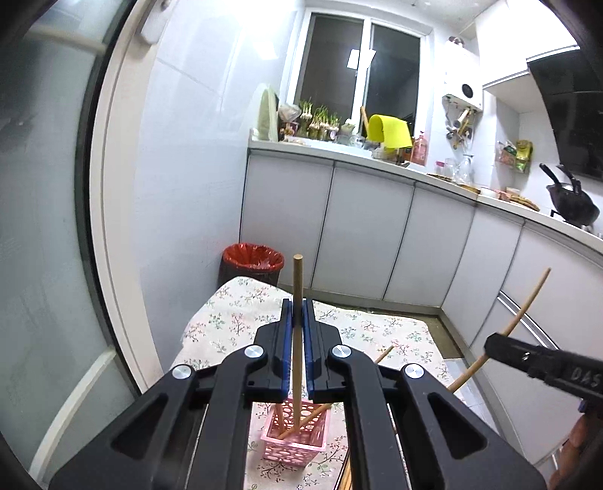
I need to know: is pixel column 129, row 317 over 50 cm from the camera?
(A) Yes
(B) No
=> B
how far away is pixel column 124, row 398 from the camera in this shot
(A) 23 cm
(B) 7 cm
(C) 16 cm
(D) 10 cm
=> A
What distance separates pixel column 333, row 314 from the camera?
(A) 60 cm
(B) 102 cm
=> A
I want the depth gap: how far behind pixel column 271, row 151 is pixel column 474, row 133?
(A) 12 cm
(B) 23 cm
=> B
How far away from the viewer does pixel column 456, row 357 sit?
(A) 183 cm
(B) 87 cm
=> B
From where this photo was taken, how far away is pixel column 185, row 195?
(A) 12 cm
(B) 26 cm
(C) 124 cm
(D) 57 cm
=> D
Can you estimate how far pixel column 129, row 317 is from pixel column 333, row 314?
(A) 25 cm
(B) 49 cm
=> B
